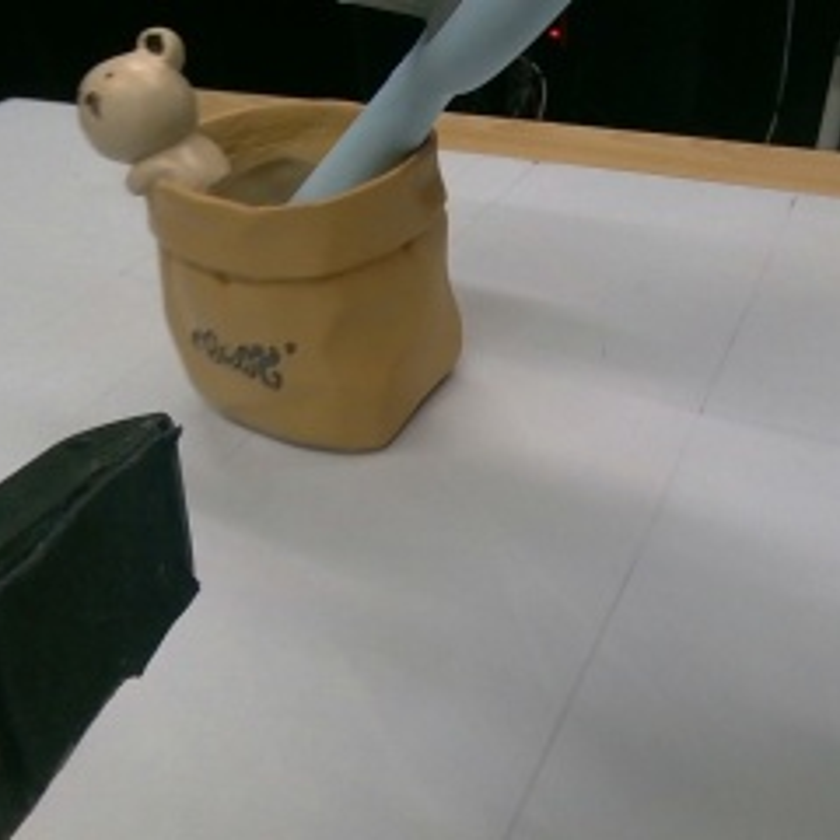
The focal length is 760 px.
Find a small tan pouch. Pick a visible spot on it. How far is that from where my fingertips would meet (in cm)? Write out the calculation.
Where the fingertips would meet: pixel (555, 464), depth ~ 11.2 cm
Small tan pouch: pixel (313, 320), depth ~ 18.7 cm
Forward = object depth - fingertip depth = 18.7 - 11.2 = 7.5 cm
Right of the fingertips ~ -5.4 cm
Down from the fingertips ~ -3.1 cm
Straight-line distance = sqrt(forward**2 + right**2 + down**2) = sqrt(7.5**2 + (-5.4)**2 + (-3.1)**2) = 9.7 cm
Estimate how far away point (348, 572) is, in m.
0.186
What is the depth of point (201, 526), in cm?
20.1
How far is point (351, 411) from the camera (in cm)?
20.6
